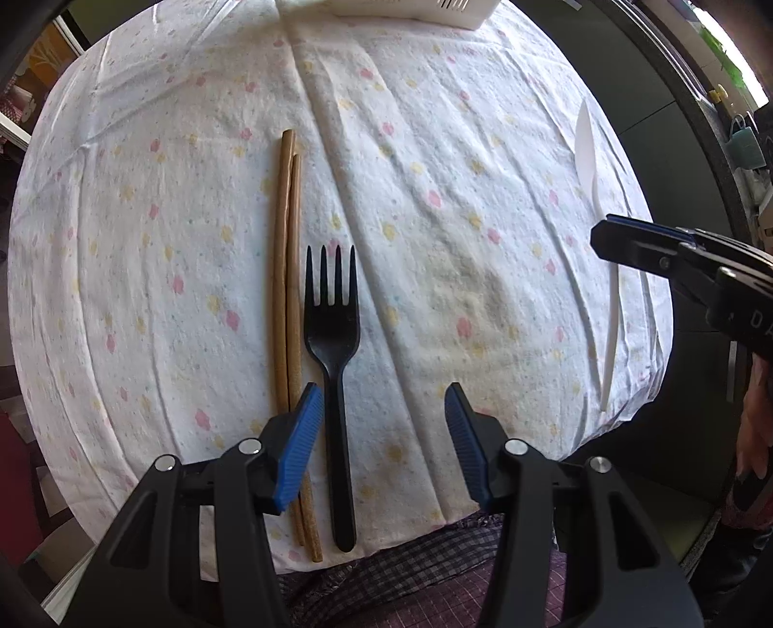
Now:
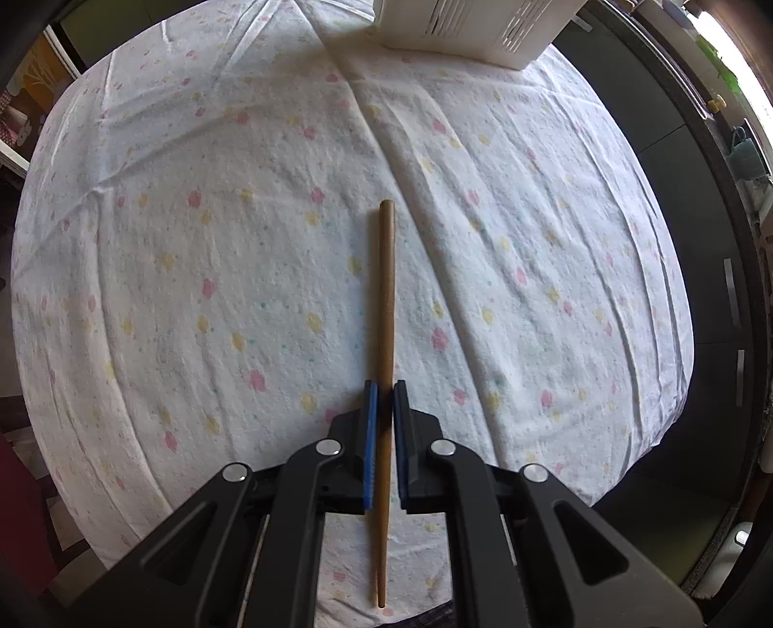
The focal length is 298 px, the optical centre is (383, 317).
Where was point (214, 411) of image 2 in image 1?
[144, 313]
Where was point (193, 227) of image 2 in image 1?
[150, 166]
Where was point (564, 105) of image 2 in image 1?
[517, 59]
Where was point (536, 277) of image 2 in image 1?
[454, 201]
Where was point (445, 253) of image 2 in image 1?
[347, 173]
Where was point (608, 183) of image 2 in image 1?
[559, 129]
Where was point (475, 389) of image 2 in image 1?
[372, 303]
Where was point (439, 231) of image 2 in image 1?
[344, 155]
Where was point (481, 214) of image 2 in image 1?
[393, 142]
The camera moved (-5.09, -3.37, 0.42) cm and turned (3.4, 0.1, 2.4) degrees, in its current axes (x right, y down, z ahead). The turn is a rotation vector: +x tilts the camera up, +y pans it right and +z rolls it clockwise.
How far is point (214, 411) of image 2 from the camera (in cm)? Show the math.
Same point in image 1: (144, 313)
Lens distortion: too large to triangulate
Estimated depth ≈ 11.9 cm
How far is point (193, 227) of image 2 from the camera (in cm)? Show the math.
Same point in image 1: (150, 166)
Lens distortion: too large to triangulate
Estimated depth ≈ 12.4 cm
